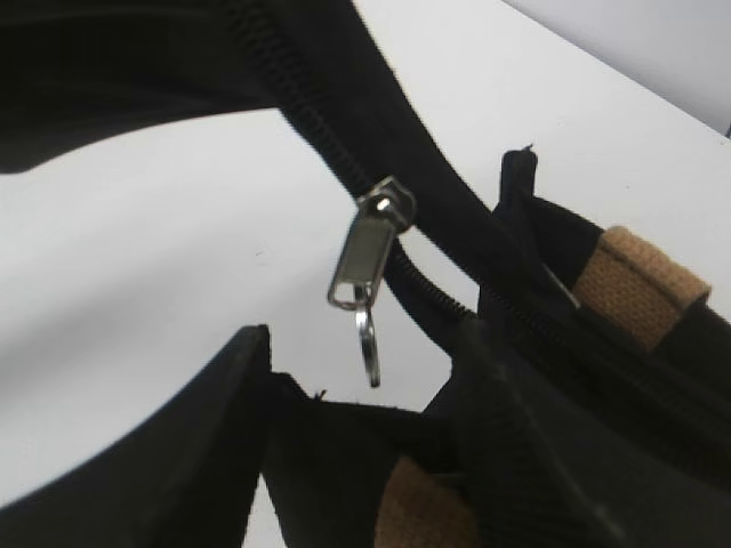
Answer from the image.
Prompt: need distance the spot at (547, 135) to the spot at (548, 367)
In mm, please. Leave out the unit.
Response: 295

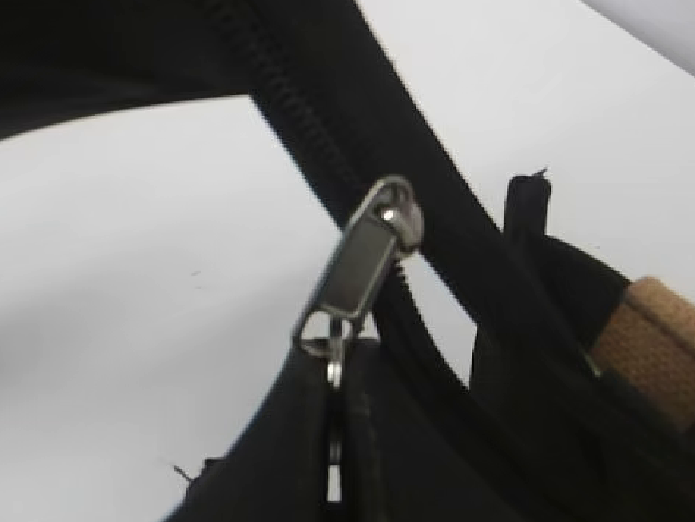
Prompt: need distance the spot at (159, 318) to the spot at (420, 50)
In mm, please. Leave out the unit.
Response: 234

